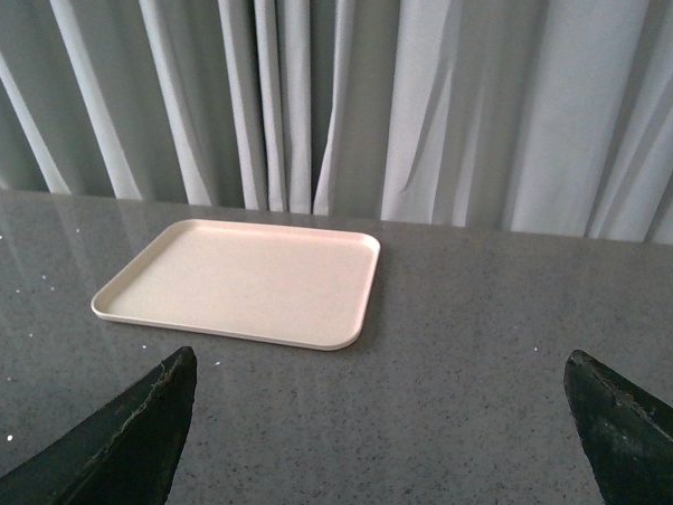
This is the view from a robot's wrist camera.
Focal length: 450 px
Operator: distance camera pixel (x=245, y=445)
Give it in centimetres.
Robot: 35.6 centimetres.
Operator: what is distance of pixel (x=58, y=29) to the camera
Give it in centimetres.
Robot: 65.6 centimetres.
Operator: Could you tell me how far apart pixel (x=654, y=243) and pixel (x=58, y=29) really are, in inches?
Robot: 36.0 inches.
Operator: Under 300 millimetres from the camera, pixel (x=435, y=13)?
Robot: No.
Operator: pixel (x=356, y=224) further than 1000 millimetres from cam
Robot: No.
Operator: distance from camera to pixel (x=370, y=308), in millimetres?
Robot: 502 millimetres.
